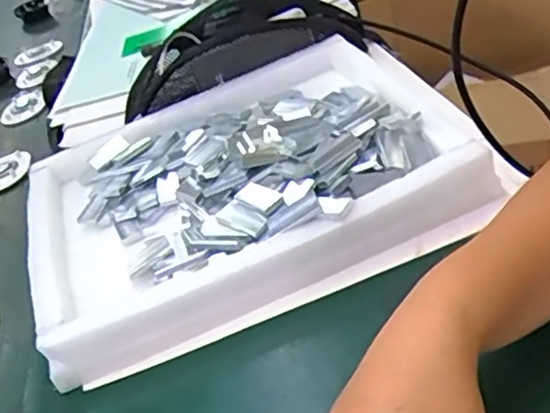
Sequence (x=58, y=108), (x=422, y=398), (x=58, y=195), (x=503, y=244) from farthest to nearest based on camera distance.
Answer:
(x=58, y=108) > (x=58, y=195) > (x=503, y=244) > (x=422, y=398)

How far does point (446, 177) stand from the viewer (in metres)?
0.473

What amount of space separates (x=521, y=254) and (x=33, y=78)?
2.805ft

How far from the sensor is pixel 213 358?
44.8 cm

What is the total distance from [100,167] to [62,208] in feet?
0.189

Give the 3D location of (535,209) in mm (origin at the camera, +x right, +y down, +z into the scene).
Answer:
(147, 2, 371)

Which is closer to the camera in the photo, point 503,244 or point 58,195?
point 503,244

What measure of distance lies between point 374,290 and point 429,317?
0.474 feet

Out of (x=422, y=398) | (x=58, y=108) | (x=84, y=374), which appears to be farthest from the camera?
(x=58, y=108)

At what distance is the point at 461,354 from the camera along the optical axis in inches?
11.80

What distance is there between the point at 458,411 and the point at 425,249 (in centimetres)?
19.6

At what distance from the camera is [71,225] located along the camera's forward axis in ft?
1.893

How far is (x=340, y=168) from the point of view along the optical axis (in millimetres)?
507

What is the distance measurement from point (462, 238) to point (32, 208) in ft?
1.263

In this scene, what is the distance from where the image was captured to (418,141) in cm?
52.3

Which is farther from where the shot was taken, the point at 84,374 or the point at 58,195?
the point at 58,195

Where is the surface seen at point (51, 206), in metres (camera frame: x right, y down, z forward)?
(-0.216, 0.000, 0.606)

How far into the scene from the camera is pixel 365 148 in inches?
20.53

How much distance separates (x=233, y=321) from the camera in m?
0.471

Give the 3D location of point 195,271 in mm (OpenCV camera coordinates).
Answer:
(-57, 47, 462)

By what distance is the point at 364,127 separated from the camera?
525 millimetres

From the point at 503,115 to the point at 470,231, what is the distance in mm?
938

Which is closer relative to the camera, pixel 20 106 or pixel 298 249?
pixel 298 249
